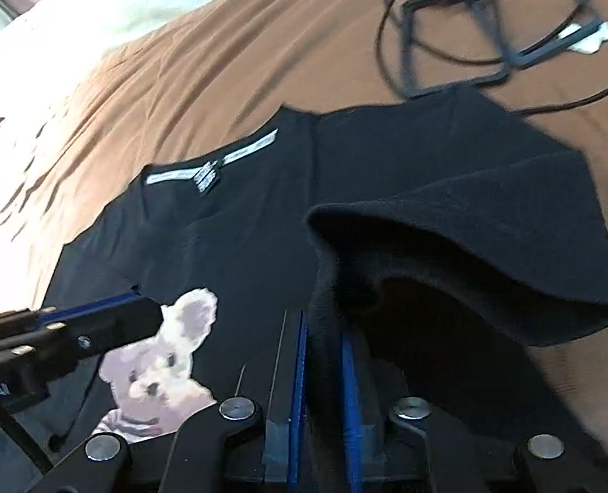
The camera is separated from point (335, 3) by 42.3 centimeters.
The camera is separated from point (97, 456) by 6.7 centimeters.
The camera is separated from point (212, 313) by 32.5 centimeters.
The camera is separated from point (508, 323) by 14.2 centimeters.
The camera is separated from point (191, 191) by 41.6 centimeters.
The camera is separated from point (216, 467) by 6.8 centimeters.
